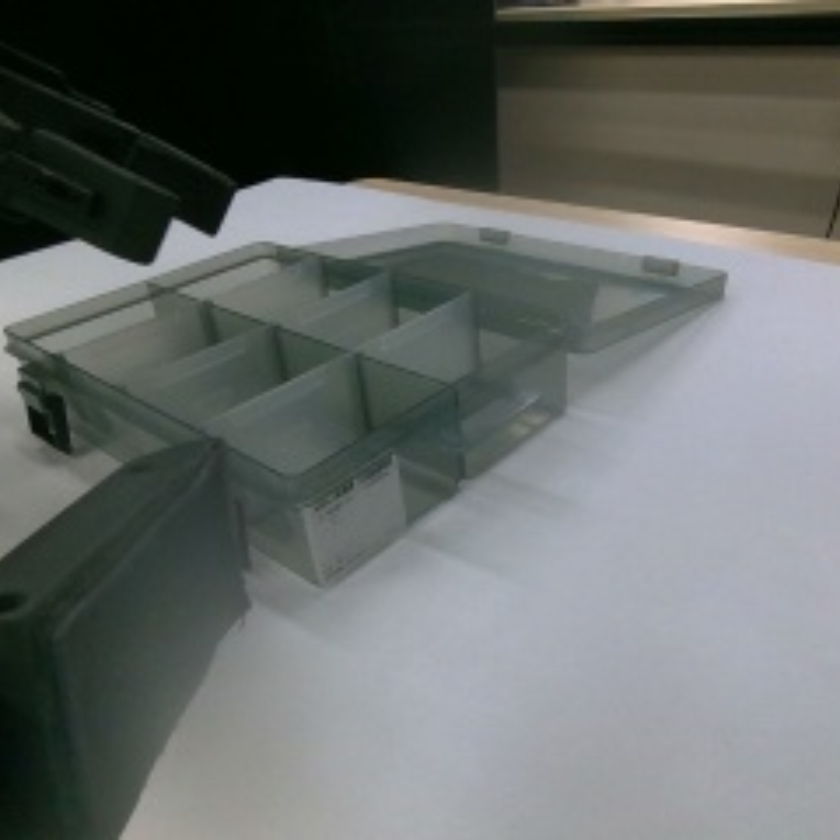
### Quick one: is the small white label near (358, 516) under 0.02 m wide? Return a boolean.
False

